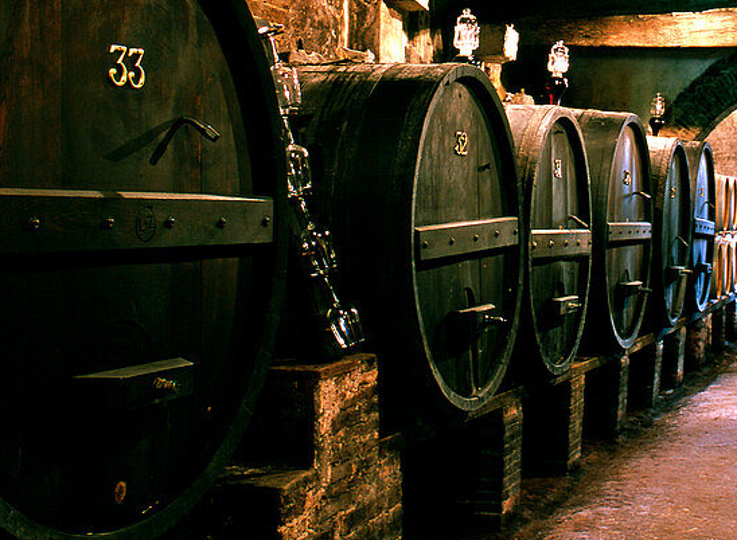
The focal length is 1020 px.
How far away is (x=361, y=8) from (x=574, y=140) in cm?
264

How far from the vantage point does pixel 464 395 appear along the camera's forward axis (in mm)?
3571

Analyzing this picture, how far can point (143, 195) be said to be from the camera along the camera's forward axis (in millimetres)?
2063

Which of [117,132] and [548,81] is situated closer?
[117,132]

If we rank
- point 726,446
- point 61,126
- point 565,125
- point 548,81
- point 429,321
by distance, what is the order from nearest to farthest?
point 61,126 < point 429,321 < point 565,125 < point 726,446 < point 548,81

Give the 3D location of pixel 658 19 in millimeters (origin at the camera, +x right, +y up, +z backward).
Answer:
(2755, 2395, -9456)

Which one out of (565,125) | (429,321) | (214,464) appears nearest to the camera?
(214,464)

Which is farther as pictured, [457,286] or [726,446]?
[726,446]

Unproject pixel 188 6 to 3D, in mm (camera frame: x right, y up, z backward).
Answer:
(-375, 562, -2245)

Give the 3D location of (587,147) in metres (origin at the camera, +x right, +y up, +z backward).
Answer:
(1.20, 0.68, -5.51)

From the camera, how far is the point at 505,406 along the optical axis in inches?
162

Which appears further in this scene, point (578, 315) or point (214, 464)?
point (578, 315)

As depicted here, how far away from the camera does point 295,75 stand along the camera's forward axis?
2.75 m

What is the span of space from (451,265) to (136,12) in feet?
5.29

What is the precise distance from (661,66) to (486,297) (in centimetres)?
749

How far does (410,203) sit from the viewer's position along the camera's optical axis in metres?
3.06

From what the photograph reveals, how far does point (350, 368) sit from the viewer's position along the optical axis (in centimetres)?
283

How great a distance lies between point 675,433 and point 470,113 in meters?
3.31

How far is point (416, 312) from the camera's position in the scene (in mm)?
3083

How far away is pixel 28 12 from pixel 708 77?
956 centimetres

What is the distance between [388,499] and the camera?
3.14 metres

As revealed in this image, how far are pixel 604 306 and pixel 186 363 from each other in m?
3.57

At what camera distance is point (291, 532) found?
2.55 metres
